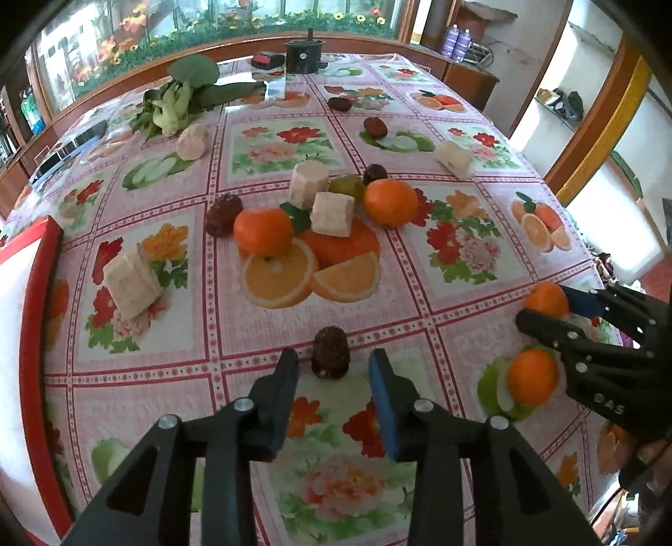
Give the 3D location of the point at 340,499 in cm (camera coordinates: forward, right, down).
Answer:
(9.7, 0.4, 10.4)

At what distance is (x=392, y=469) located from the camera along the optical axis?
0.106 m

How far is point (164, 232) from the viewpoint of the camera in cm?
15.4

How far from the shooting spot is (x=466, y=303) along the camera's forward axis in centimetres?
15.4

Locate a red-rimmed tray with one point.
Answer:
[40, 319]

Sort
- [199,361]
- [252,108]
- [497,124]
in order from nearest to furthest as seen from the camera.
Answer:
[199,361], [252,108], [497,124]

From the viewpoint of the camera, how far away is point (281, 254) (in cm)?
15.6

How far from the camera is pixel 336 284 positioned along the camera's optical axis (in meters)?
0.151

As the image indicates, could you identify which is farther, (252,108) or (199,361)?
(252,108)

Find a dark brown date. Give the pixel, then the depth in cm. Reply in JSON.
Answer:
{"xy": [330, 353], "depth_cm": 12.2}

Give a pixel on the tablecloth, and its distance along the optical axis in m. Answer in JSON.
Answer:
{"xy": [420, 294], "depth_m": 0.153}

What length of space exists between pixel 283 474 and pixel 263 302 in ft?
0.306

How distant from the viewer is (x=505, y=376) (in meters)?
0.133

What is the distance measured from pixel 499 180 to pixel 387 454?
0.279 m

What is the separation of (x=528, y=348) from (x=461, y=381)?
0.069 meters

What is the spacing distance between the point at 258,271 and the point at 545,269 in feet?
0.786

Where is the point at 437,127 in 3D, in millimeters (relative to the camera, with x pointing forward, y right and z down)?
(260, 132, -205)

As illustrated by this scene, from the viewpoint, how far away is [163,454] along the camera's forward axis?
0.161 ft

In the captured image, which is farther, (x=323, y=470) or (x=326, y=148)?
(x=326, y=148)

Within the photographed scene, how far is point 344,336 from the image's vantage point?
130 mm
